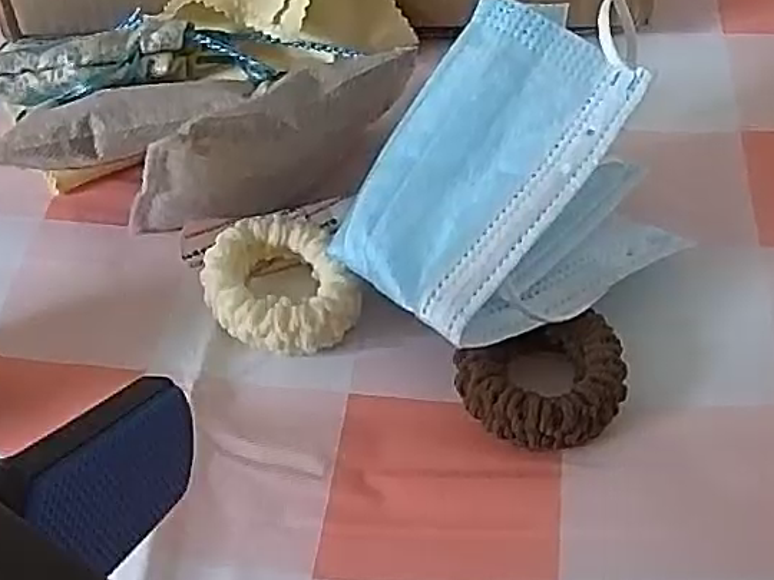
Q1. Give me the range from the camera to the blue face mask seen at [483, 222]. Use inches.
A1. 10.5 in

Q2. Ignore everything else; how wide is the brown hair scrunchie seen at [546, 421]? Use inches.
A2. 1.6 in

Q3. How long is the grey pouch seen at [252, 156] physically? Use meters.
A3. 0.075 m

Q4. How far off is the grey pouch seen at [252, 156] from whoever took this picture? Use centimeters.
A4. 28.6 cm

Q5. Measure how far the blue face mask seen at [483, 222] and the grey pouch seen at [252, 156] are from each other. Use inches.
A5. 2.7 in

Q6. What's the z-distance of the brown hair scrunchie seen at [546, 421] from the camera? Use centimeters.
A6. 25.1 cm

